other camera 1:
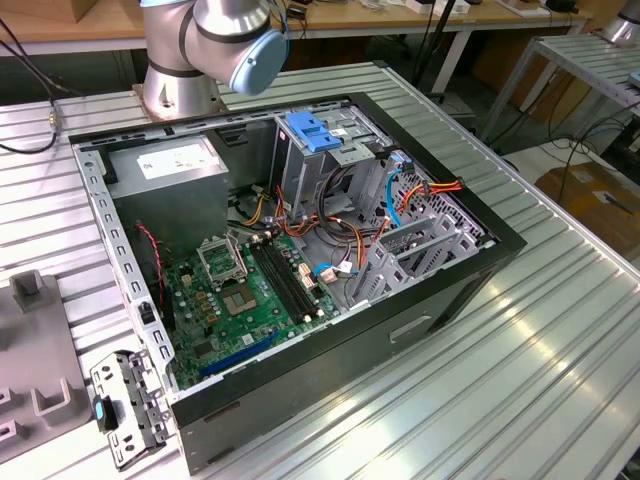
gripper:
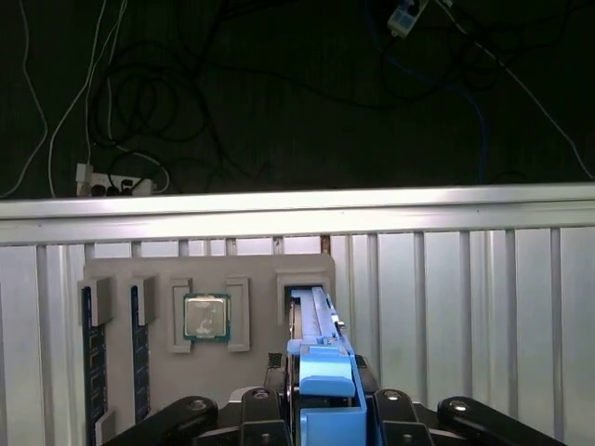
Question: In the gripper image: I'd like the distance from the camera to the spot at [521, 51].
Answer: 1155 millimetres

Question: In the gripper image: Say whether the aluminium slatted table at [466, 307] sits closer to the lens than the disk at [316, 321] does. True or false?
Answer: False

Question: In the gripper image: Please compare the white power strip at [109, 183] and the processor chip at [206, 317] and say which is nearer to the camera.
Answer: The processor chip

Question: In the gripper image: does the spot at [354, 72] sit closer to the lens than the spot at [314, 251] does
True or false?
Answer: False

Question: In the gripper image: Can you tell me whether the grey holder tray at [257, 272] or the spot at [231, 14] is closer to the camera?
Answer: The grey holder tray at [257, 272]

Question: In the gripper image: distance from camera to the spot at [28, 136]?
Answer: 1136 millimetres

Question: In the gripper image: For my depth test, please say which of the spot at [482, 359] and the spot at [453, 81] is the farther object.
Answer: The spot at [453, 81]

